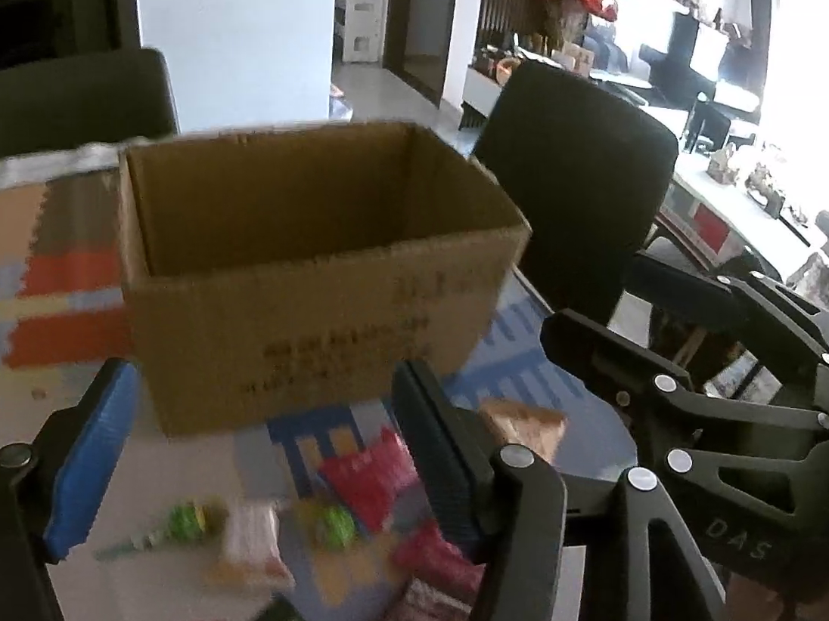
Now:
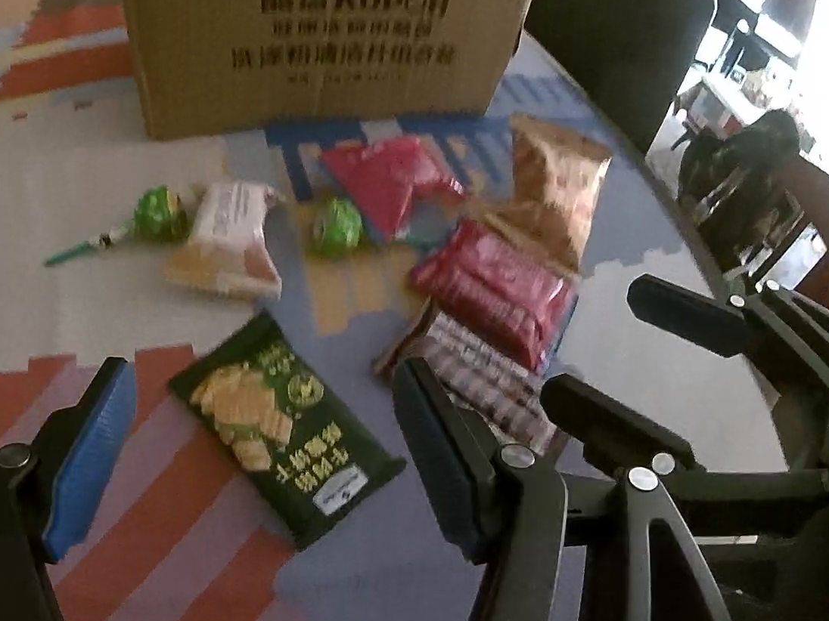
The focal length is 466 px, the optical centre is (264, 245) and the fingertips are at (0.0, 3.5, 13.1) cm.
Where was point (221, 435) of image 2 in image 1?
out of view
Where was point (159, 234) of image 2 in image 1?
[192, 542]
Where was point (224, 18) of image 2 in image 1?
[231, 366]
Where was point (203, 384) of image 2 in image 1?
out of view
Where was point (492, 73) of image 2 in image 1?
[467, 348]
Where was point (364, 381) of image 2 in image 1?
out of view
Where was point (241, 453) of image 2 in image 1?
out of view
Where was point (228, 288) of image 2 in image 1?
[253, 585]
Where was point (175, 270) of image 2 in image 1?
[211, 577]
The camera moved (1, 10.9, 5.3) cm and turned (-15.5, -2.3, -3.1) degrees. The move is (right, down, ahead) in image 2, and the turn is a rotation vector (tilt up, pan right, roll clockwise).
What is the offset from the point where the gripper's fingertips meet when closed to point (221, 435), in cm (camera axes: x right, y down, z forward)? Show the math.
Match in image 1: out of view, so can't triangulate
Depth by eye ≈ 16.5 cm
Right of the camera ≈ -1.6 cm
Down from the camera ≈ 7.2 cm
From the fingertips = (right, down, depth) - fingertips = (-1.6, 7.2, 16.5) - (0.0, 3.5, 13.1) = (-1.6, 3.7, 3.4) cm
Between the fingers? no
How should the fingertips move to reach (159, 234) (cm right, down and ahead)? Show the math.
Match in image 1: (192, 542)
Lens distortion: too large to triangulate
Depth by eye ≈ 21.9 cm
Right of the camera = (x - centre x) × depth / focal length = (159 - 264) × 21.9 / 466 = -4.9 cm
Down from the camera = (y - centre y) × depth / focal length = (234 - 245) × 21.9 / 466 = -0.5 cm
From the fingertips = (right, down, depth) - fingertips = (-4.9, -0.5, 21.9) - (0.0, 3.5, 13.1) = (-4.9, -4.0, 8.8) cm
Between the fingers? no
